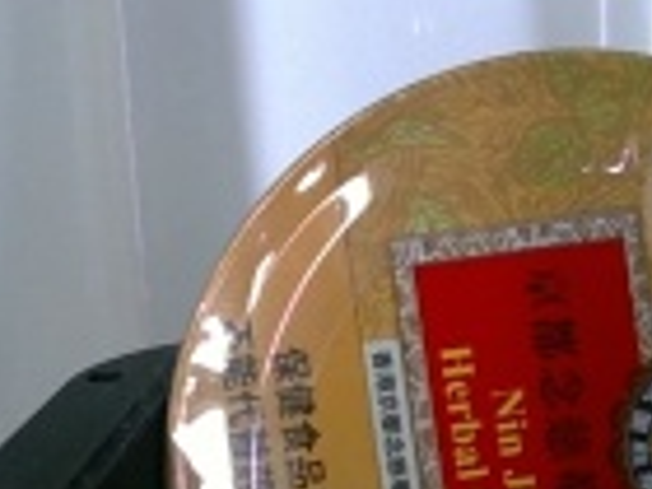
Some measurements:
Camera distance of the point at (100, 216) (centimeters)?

Close to 26.3 cm.

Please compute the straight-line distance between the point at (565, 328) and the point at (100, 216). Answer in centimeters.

roughly 19.8 cm

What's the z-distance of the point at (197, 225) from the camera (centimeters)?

The camera is 26.4 cm from the point at (197, 225).

